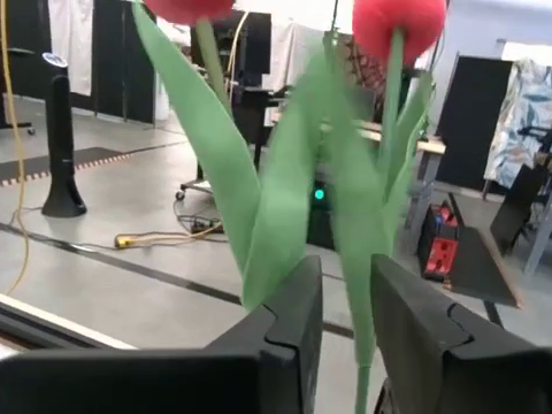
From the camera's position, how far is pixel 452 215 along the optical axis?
2457 millimetres

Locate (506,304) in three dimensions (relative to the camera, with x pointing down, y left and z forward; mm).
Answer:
(621, -1471, 2220)

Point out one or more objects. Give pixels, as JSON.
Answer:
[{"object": "upright stem", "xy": [361, 301]}]

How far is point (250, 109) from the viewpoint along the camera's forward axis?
2846 millimetres

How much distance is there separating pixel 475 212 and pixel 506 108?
166.9 cm

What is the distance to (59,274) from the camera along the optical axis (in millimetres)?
2015

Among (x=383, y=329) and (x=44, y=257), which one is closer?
(x=383, y=329)

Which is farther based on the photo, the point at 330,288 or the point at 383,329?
the point at 330,288

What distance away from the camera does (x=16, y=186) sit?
2987 mm

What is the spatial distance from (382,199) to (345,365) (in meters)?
1.649

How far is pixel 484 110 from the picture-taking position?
4.799 meters

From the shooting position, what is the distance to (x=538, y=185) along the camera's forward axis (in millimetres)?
2867

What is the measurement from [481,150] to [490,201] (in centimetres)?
75.3

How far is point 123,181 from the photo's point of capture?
3.467 metres

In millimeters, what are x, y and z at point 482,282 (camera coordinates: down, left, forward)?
(531, -1454, 2472)

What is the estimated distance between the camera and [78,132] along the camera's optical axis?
192.16 inches

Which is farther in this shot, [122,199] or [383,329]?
[122,199]

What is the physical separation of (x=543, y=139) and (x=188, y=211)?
3.183 m
